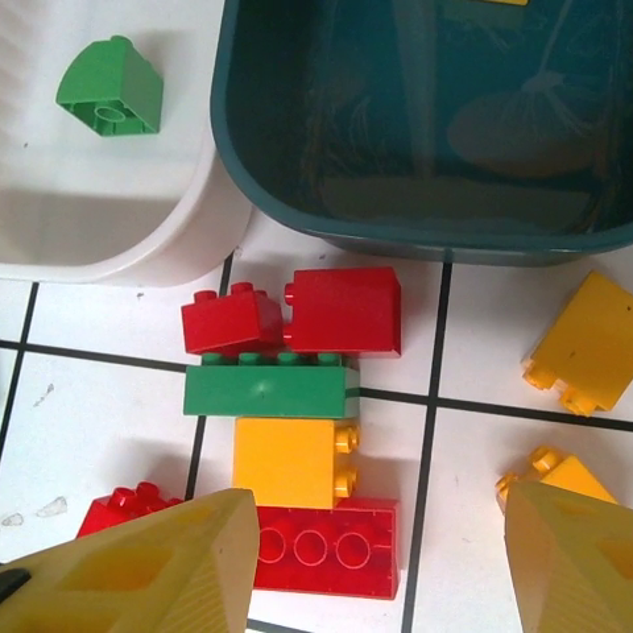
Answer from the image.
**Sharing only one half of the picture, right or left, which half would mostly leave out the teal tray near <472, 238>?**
Left.

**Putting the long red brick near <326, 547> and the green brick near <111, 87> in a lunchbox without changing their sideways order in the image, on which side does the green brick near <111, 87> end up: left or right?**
Left.

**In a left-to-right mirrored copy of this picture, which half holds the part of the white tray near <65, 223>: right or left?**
Right.

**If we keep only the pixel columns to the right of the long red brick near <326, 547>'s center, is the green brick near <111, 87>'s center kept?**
No.

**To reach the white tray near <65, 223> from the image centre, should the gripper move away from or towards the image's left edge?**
Towards.

